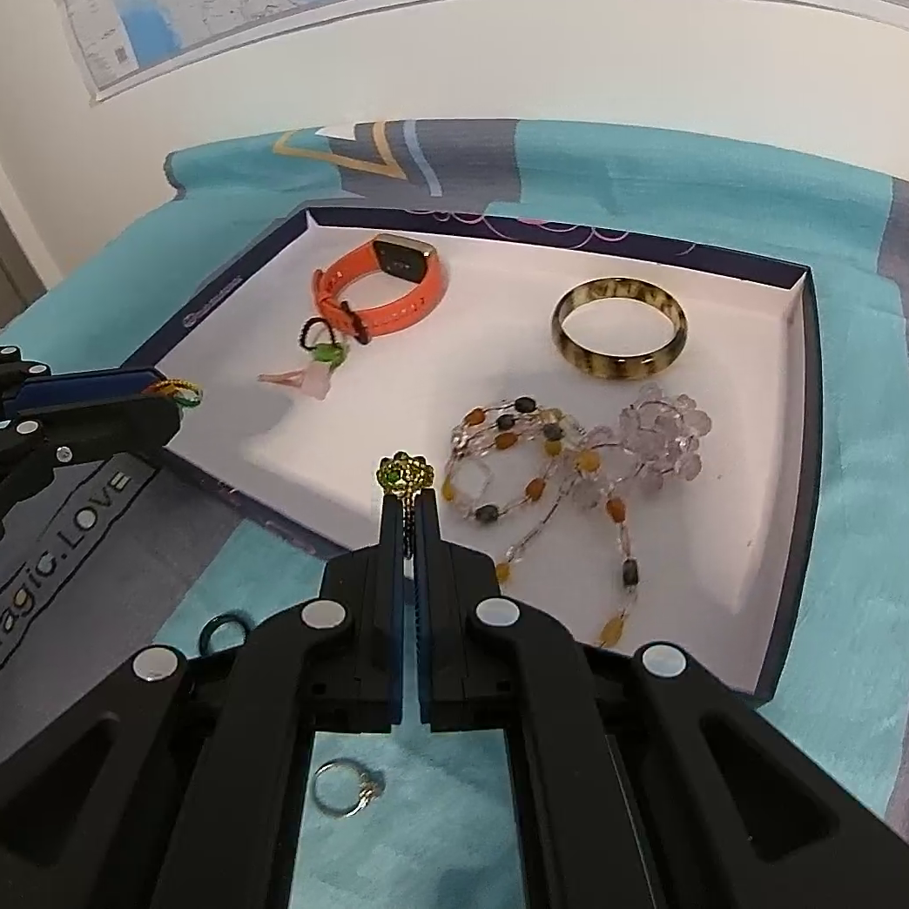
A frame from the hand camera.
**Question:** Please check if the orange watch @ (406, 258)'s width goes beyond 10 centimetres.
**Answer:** no

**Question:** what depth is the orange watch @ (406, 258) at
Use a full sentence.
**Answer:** Along the camera's viewing axis, the orange watch @ (406, 258) is 0.281 metres out.

